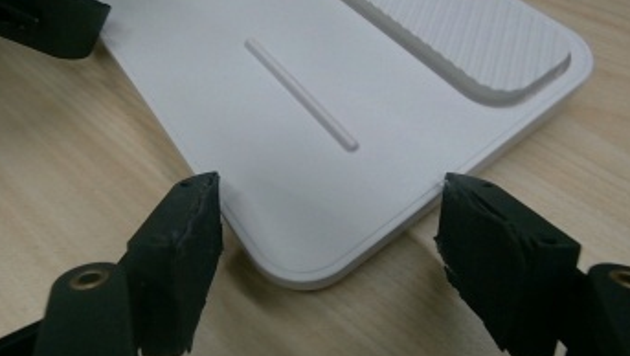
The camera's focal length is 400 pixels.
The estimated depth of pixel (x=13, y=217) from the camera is 11 centimeters.
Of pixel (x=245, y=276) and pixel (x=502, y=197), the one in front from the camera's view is pixel (x=502, y=197).
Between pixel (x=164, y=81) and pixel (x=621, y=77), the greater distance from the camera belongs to pixel (x=621, y=77).
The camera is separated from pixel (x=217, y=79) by 12 centimeters.
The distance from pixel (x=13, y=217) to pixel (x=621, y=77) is 21 centimeters.
